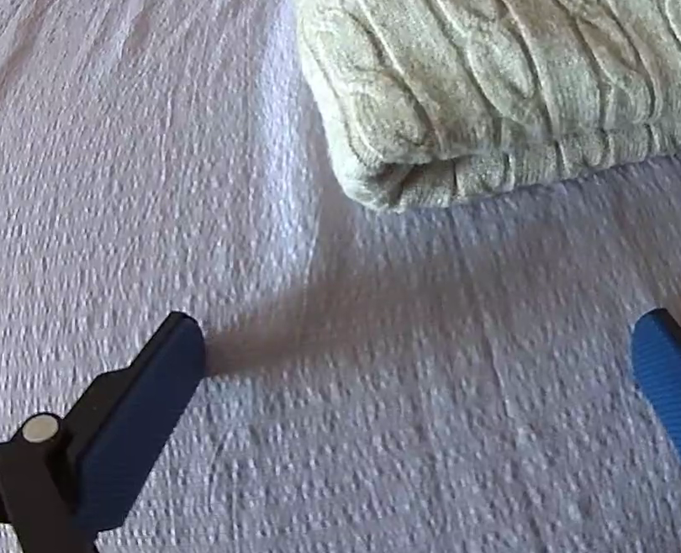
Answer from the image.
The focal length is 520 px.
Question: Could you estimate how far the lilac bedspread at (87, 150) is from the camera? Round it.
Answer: Estimated at 16 cm.

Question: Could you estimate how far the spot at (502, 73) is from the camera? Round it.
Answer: Estimated at 11 cm.

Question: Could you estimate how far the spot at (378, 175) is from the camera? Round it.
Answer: Estimated at 12 cm.

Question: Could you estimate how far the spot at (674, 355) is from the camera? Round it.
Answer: Estimated at 9 cm.

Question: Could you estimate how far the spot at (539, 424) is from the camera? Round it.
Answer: Estimated at 11 cm.

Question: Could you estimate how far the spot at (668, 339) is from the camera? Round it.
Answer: Estimated at 9 cm.

